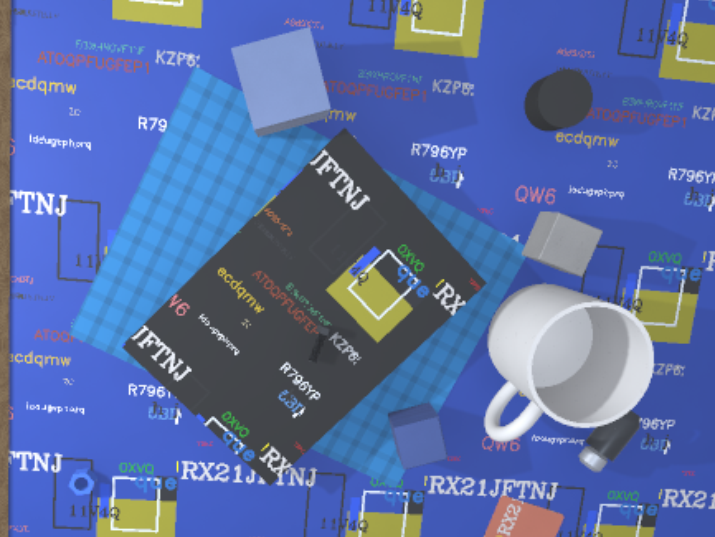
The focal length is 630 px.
Distance from camera to the bolt seen at (319, 341): does it exceed 900 millimeters? no
Is the cube seen at (281, 81) nearer to the camera than the nut seen at (80, 486), or the other way round? the cube
Determine whether the point at (539, 85) is located at a distance greater than 600 millimeters from the camera. no
